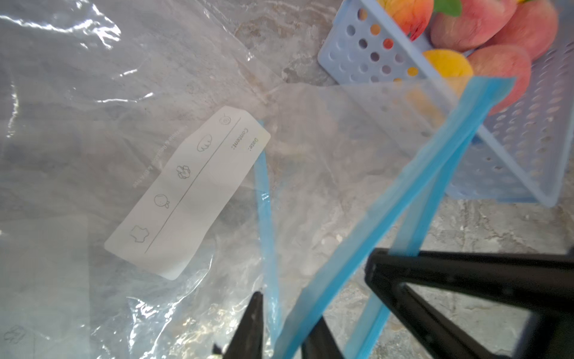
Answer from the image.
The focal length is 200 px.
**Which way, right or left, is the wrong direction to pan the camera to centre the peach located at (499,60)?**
left

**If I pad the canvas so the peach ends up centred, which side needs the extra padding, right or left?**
right

